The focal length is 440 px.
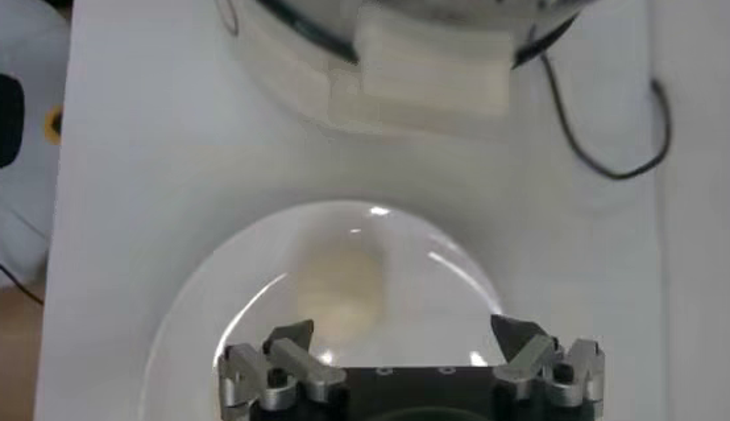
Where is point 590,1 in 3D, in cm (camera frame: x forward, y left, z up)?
(21.9, -11.6, 10.7)

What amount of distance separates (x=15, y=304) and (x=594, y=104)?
46.60 inches

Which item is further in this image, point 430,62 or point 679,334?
point 679,334

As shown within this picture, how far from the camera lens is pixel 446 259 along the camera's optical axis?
0.389 m

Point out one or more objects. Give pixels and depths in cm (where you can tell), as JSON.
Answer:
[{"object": "plate", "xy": [212, 334], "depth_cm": 34.8}, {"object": "black cable", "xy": [619, 176]}]

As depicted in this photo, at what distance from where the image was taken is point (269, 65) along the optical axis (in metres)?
0.355

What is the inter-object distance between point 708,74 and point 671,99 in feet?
0.236

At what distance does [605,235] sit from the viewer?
1.500ft

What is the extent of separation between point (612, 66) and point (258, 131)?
0.399m

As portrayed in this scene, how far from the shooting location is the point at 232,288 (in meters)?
0.354

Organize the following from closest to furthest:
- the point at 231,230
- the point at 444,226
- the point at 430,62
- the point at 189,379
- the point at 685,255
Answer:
the point at 430,62, the point at 189,379, the point at 231,230, the point at 444,226, the point at 685,255

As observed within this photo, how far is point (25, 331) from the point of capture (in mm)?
972

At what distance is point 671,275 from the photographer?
0.462 m

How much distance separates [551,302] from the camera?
433 mm

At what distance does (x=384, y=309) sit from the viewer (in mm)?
389

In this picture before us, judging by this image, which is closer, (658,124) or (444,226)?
(444,226)

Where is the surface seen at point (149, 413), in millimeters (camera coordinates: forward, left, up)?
(325, 161, -152)

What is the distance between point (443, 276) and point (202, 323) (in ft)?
0.681
